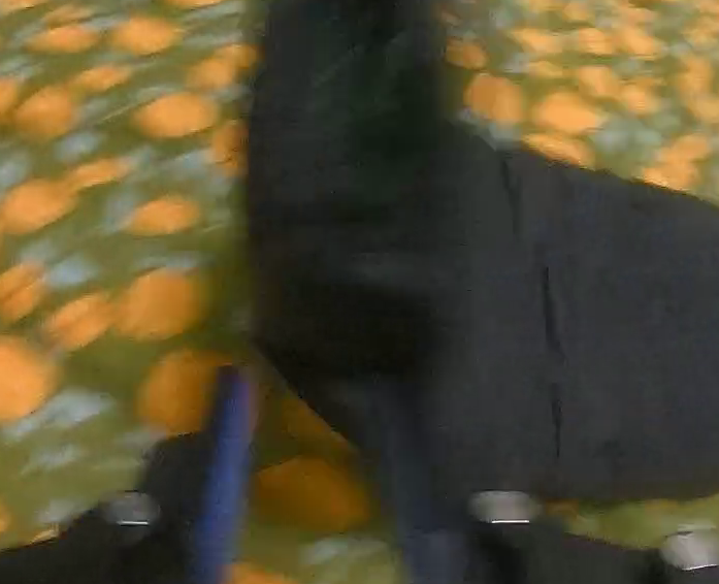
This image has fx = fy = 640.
Input: Can you tell me which is farther away, the spot at pixel column 701, row 8 or the spot at pixel column 585, row 414?
Options: the spot at pixel column 585, row 414 | the spot at pixel column 701, row 8
Output: the spot at pixel column 701, row 8
Input: Camera distance of the spot at pixel column 65, row 391?
Options: 41.3 cm | 25.4 cm
Output: 25.4 cm
Input: Figure out whether the spot at pixel column 313, row 475 or the spot at pixel column 52, row 67 is nearer the camera.
Options: the spot at pixel column 52, row 67 | the spot at pixel column 313, row 475
Output: the spot at pixel column 313, row 475
Input: Estimate the camera's range to the spot at pixel column 629, row 499.
Options: 27.5 cm | 18.9 cm
Output: 27.5 cm
Input: what's the real distance the spot at pixel column 701, row 8 to the spot at pixel column 52, row 67
Options: 23.1 cm | 40.7 cm | 71.6 cm
Output: 71.6 cm
